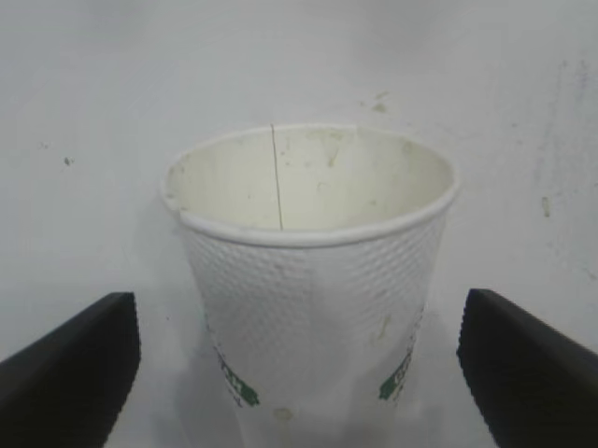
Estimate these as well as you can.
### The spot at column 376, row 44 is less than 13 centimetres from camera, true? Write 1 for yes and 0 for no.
0

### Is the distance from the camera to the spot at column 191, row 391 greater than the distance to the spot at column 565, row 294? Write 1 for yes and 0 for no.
1

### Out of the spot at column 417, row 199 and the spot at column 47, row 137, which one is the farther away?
spot at column 47, row 137

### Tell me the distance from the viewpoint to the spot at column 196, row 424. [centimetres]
28.8

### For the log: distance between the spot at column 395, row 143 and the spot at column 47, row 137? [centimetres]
17.0

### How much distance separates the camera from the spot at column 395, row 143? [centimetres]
20.4

